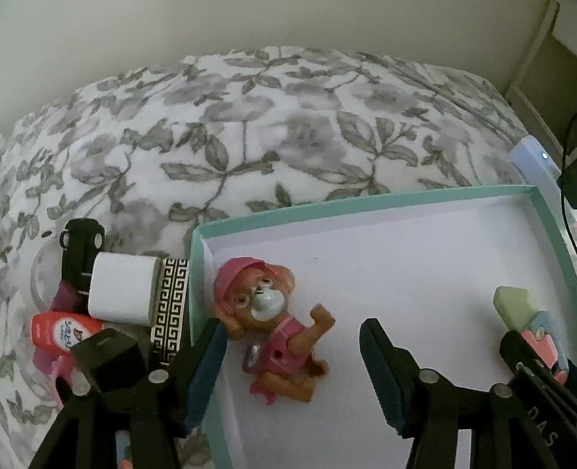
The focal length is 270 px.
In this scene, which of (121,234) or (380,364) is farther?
(121,234)

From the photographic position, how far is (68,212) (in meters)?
0.185

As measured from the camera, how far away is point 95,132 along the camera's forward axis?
234 mm

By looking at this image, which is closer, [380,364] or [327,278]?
[380,364]

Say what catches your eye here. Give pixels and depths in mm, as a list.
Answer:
- shallow teal-rimmed white cardboard tray [403, 202]: 162 mm
- teal-rimmed box [197, 286]: 132 mm
- white cylinder [121, 288]: 129 mm
- floral bedspread [248, 135]: 210 mm

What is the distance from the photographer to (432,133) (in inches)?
8.57

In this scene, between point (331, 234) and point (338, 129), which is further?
point (338, 129)

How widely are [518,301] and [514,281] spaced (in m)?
0.046

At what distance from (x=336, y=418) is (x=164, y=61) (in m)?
0.439

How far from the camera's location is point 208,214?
180 millimetres

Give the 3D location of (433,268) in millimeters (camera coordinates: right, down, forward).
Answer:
(96, 21, 160)

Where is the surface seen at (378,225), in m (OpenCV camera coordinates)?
(0.060, -0.006, 0.173)

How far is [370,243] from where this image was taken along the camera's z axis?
167 millimetres

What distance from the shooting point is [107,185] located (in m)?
0.194

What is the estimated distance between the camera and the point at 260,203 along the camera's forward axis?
0.184 metres

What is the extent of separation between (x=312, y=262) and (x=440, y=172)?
142mm

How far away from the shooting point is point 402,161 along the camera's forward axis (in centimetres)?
20.7

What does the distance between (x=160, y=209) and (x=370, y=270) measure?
0.494ft
